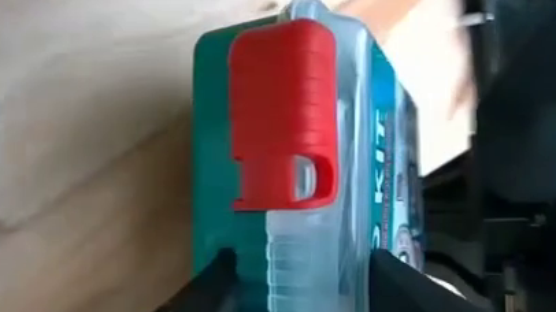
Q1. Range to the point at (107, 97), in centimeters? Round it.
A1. 13

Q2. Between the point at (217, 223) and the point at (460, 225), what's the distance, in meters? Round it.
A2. 0.12

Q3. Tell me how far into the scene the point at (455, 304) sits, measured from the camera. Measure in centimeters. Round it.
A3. 7

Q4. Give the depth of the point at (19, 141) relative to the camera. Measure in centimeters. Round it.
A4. 11

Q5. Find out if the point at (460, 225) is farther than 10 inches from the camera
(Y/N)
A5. N

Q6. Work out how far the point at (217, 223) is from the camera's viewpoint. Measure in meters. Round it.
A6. 0.10

